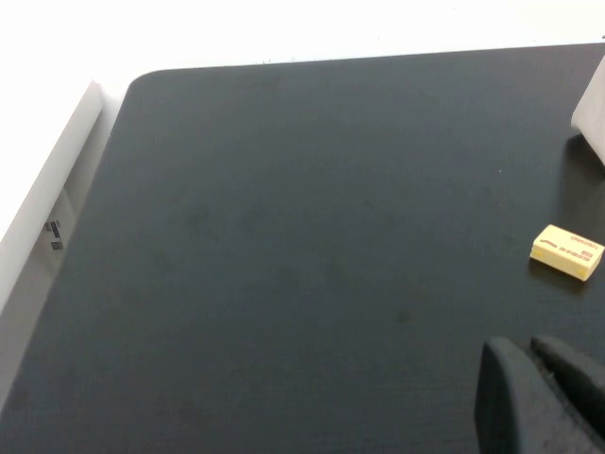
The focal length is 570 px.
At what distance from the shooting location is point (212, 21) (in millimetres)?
566

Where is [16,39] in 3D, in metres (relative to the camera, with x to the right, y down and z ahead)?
(-0.280, -0.194, 0.571)

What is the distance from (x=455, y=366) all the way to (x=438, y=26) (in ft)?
1.312

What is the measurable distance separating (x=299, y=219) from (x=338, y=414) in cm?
15.1

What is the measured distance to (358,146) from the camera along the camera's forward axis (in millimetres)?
456

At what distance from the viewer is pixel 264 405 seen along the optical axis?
28.4 centimetres

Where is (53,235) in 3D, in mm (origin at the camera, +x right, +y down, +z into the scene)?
(-257, 0, 602)

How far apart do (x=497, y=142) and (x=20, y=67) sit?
473 mm

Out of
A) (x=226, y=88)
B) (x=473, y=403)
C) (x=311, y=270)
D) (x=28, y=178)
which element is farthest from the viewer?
(x=226, y=88)

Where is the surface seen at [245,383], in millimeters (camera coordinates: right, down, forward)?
(-28, 77, 295)

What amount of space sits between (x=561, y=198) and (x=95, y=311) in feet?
1.023

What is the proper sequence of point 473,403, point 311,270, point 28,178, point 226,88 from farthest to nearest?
1. point 226,88
2. point 28,178
3. point 311,270
4. point 473,403

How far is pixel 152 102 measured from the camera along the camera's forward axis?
533mm

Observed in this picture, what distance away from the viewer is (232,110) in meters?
0.515

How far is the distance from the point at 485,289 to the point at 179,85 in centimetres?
36.3

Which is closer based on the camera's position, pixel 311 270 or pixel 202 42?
pixel 311 270

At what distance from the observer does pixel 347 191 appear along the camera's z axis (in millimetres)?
412

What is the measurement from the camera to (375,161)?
1.440 feet

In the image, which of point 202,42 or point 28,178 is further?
point 202,42

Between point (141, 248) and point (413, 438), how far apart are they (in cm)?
21.1

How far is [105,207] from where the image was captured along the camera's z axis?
41.5 cm

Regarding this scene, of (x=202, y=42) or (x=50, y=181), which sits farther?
(x=202, y=42)

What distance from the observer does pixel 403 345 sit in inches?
12.08
